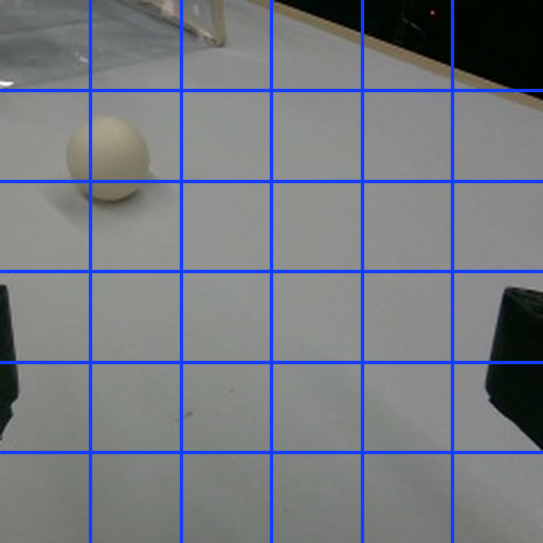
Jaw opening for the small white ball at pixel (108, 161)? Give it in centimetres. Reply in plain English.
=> I'd estimate 3.9 centimetres.
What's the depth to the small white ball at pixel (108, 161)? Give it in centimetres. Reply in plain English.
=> About 22.7 centimetres from the camera.
